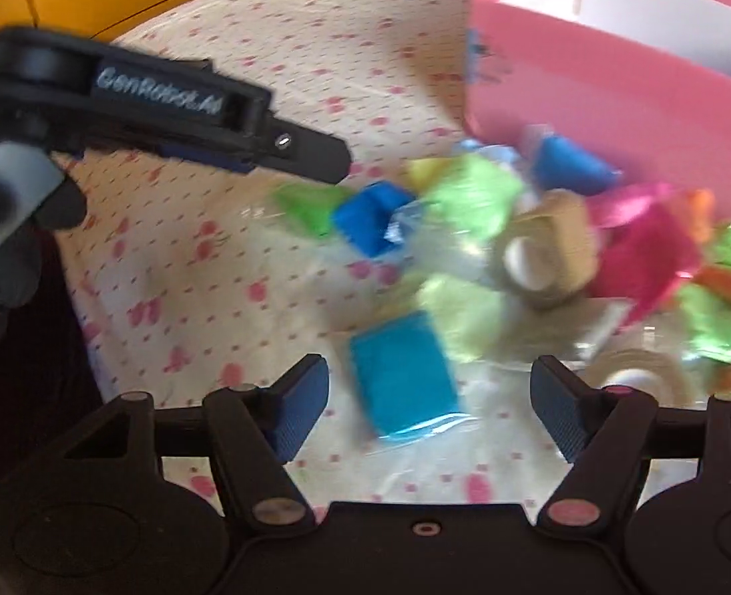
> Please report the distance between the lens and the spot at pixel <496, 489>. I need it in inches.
7.2 inches
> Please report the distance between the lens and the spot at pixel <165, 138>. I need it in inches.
4.9 inches
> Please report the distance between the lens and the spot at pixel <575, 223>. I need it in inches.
8.4 inches
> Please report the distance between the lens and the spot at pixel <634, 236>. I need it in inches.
8.4 inches
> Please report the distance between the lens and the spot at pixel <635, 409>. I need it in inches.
3.2 inches
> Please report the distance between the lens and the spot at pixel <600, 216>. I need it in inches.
8.5 inches
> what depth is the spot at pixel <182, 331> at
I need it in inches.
9.9 inches
